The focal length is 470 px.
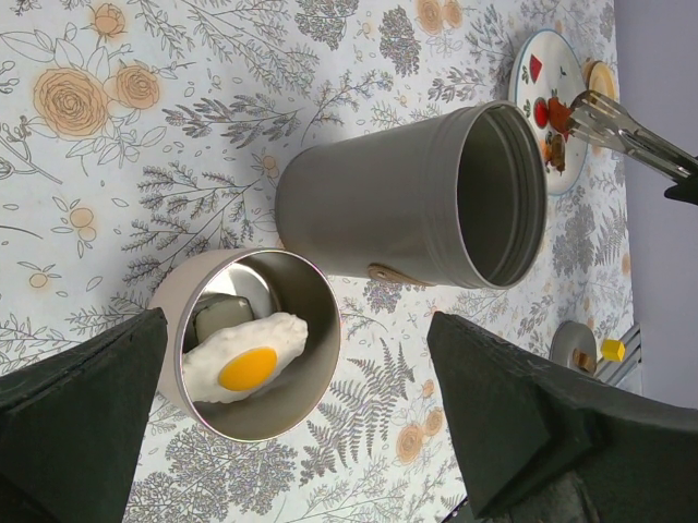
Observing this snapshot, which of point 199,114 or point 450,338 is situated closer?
point 450,338

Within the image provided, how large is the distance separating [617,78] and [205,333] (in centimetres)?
83.5

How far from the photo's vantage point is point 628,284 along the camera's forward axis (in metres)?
0.889

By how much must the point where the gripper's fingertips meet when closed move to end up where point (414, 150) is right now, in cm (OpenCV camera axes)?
(5.1, -8.1, 11.5)

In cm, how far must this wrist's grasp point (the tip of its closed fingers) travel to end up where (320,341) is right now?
17.4

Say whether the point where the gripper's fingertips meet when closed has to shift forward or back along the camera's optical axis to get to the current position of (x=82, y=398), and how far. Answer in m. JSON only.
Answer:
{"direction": "back", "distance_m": 0.059}

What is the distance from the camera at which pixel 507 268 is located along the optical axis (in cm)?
29.6

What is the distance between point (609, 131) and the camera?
62.1cm

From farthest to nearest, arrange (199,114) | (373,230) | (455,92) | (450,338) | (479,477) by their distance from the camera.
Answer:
(455,92) > (199,114) > (373,230) > (450,338) > (479,477)

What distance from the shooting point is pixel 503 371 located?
10.0 centimetres

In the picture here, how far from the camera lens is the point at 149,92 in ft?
0.931

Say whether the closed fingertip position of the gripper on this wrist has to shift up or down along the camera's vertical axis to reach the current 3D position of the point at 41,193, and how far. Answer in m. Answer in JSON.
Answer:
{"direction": "up", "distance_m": 0.058}

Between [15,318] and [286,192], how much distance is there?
191 millimetres

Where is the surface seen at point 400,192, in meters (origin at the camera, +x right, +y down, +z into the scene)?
(0.028, -0.038, 0.265)

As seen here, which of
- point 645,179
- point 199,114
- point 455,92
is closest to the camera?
point 199,114

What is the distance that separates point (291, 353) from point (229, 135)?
15.7 cm

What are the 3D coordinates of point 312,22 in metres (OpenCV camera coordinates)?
(-0.030, -0.190, 0.372)

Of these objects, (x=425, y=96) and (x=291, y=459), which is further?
(x=425, y=96)

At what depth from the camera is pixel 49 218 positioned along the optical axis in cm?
24.7

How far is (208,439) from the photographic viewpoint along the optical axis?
12.54 inches

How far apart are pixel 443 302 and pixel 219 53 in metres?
0.322

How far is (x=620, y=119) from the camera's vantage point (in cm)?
61.2

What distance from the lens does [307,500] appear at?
0.382m

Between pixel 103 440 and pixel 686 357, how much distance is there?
104.8 cm

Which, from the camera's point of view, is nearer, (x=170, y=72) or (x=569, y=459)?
(x=569, y=459)

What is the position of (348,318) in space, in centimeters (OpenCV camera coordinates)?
(-0.1, 4.9, 40.8)

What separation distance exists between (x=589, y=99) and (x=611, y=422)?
25.73 inches
